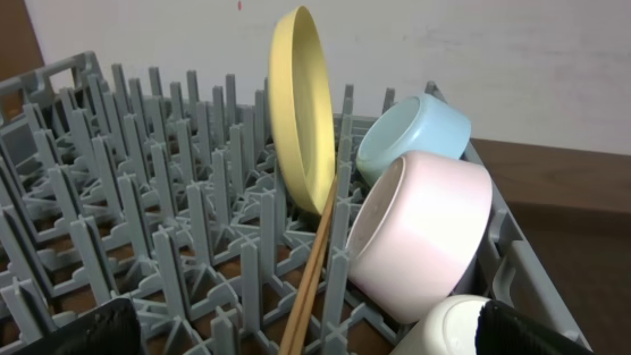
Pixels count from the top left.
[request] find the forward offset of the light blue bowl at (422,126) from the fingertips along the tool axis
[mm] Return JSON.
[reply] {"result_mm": 240}
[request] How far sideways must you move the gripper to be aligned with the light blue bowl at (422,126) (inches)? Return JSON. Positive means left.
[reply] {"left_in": -4.1}
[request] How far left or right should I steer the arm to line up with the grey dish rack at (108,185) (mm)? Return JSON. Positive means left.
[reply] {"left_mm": 182}
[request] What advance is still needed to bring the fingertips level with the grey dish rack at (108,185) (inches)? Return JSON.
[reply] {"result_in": 9.4}
